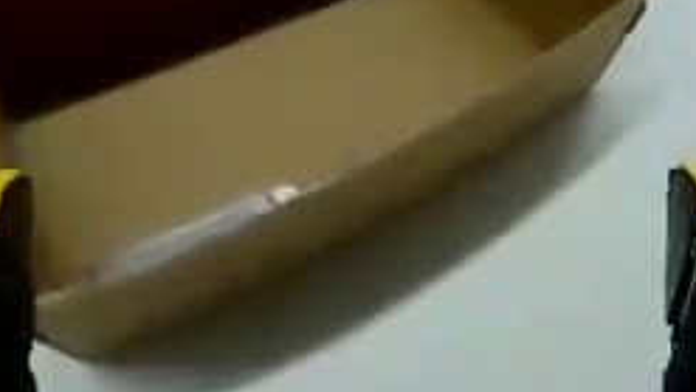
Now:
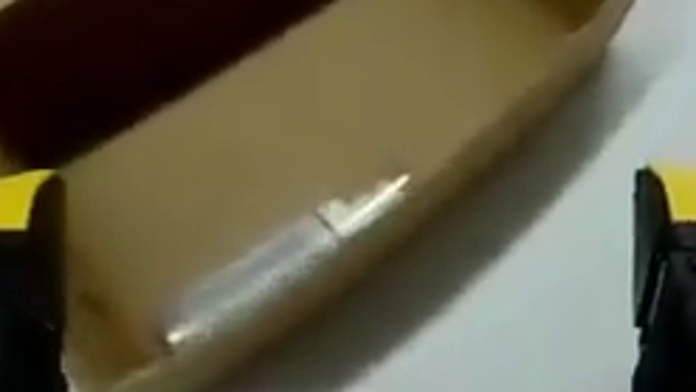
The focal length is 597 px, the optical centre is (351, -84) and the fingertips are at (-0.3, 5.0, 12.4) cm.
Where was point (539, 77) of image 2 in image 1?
[502, 88]
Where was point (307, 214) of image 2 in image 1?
[259, 193]
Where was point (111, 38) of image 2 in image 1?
out of view
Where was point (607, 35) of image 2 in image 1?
[590, 73]
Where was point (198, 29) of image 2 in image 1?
[192, 8]
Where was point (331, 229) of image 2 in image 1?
[272, 203]
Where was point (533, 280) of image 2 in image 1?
[485, 295]
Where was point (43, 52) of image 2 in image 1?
[41, 0]
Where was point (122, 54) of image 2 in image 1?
[116, 18]
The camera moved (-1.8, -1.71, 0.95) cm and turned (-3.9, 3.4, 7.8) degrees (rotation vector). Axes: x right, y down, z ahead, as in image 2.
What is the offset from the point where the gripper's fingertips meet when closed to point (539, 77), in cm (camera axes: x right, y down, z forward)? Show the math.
In image 1: (502, 88)
Lens distortion: significant, but it mostly cancels in the depth
Without the rotation = (502, 88) rotated by (3.9, -3.4, -7.8) degrees = (481, 24)
Shift in x = 481 - 539 = -58 px
Pixels from centre = 481 - 351 = 130 px
Depth = (focal length * move right - pixels from centre * move ahead) / shift = (597 * (-1.8) - 130 * 0.95) / (-58) = (-1074.6 - 123.5) / (-58) = -1198.1 / (-58) = 20.7 cm
Right of the camera ~ 7.0 cm
Down from the camera ~ 6.0 cm
Offset = (right, down, depth) - fingertips = (7.0, 6.0, 20.7) - (-0.3, 5.0, 12.4) = (7.3, 1.0, 8.3) cm
Is that point where the fingertips would close? no
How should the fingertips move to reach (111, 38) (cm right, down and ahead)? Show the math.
In image 1: out of view, so can't triangulate
Estimated depth ~ 25.4 cm
Right of the camera ~ -11.0 cm
Down from the camera ~ 5.6 cm
Offset = (right, down, depth) - fingertips = (-11.0, 5.6, 25.4) - (-0.3, 5.0, 12.4) = (-10.7, 0.6, 13.0) cm
Is that point where the fingertips would close? no
